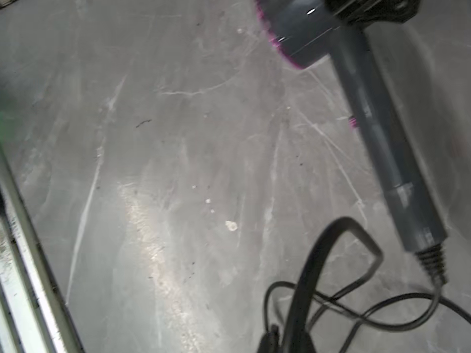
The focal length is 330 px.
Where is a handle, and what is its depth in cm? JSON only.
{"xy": [417, 222], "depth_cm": 22.9}
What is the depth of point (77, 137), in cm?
39.1
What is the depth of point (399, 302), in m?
0.336
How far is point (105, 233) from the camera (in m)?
0.368
